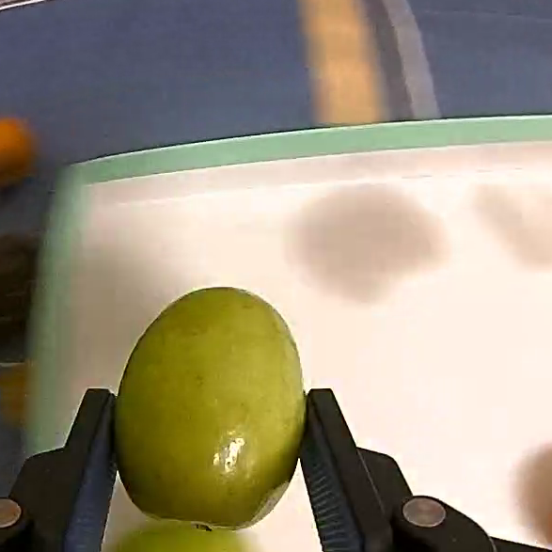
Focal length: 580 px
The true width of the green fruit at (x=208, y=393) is 3.5 centimetres.
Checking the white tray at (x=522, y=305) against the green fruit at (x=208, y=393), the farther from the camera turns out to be the white tray.
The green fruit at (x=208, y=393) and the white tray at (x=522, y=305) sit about 15.0 centimetres from each other.
